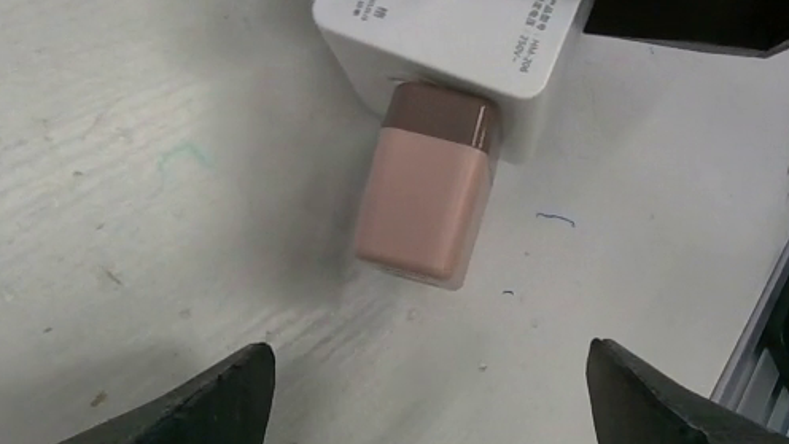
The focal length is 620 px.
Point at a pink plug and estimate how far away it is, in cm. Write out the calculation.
Location: (425, 190)
Endpoints: (404, 274), (454, 90)
Span in the image = √((454 − 404)² + (274 − 90)²) = 191 px
Actual span ≈ 4.5 cm
Distance from the camera = focal length × actual span / span in the image = 620 × 4.5 / 191 = 14.6 cm
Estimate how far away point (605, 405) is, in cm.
13.3
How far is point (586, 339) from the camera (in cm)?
26.5
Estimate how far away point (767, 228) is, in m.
0.400
